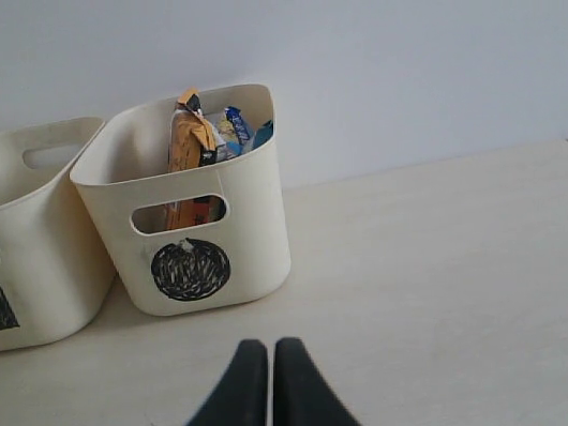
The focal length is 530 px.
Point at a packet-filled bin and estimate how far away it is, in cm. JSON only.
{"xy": [227, 261], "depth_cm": 45.8}
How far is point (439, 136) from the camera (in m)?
0.669
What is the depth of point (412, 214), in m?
0.582
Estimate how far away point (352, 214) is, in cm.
60.8
